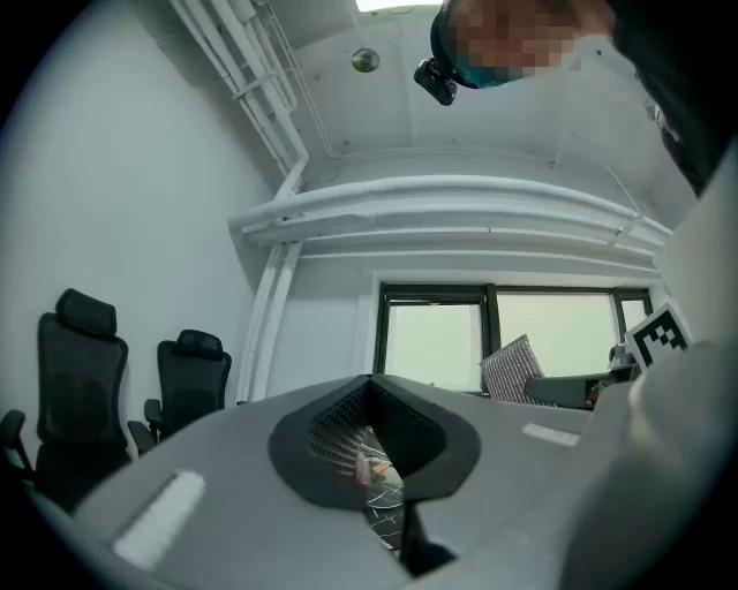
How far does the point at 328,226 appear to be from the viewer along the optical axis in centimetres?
113.2

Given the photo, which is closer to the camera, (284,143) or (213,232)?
(213,232)

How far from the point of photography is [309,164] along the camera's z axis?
5.677 ft

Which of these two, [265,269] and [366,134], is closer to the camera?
[265,269]

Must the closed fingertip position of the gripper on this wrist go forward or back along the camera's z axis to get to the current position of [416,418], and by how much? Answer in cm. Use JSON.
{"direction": "back", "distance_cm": 4.4}

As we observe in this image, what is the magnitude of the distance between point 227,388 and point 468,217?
82.01 inches

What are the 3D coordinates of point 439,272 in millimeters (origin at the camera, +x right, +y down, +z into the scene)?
(522, -137, 1208)

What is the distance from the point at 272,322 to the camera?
1.106m

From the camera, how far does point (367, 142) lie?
5.371ft

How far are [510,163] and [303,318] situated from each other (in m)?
2.567

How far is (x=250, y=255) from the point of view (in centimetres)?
143.7

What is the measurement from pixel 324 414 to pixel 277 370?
4.763 ft

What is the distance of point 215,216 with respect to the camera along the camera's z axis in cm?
104.1

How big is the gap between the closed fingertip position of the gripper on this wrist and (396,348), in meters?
1.367

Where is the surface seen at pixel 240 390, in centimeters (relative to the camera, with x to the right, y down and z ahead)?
(-90.1, 70.0, 96.5)

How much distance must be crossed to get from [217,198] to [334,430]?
5.670 feet

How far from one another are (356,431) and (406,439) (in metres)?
0.031

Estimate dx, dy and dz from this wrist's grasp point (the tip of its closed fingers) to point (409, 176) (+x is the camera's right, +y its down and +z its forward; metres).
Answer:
(0.212, -0.658, 0.698)

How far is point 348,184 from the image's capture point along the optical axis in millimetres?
890

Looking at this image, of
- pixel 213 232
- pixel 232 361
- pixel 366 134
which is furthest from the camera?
pixel 366 134

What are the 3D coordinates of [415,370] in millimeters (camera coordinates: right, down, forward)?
(379, 635, 1291)

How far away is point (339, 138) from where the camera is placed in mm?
1621

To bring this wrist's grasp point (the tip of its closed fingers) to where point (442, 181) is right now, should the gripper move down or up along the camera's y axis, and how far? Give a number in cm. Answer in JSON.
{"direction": "up", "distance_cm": 60.9}

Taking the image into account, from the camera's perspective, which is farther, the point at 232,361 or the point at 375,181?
the point at 232,361

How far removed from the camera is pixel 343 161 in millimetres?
1683

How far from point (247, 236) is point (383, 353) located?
156.1 centimetres

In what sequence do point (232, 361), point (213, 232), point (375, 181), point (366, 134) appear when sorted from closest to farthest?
point (375, 181) < point (213, 232) < point (232, 361) < point (366, 134)
